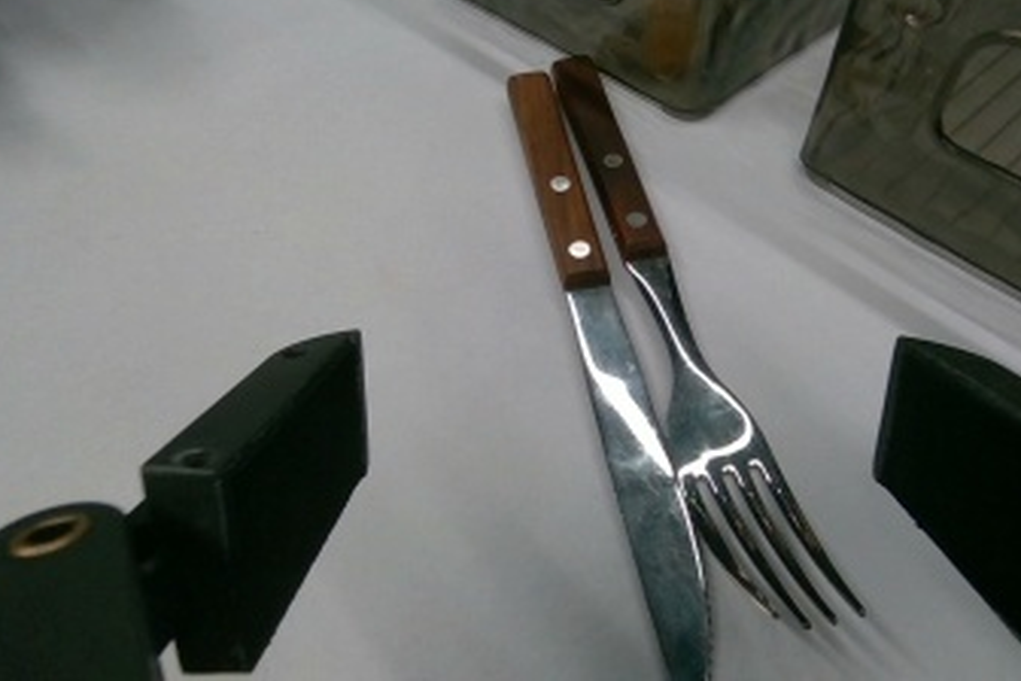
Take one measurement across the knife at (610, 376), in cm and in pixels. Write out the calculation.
Real size ≈ 1.4 cm
Edge pixels: (586, 384), (639, 368)
Size in pixels = √((639 - 586)² + (384 - 368)²) = 55 px
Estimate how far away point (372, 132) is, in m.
0.235
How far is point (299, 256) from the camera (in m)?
0.200
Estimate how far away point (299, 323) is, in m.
0.184
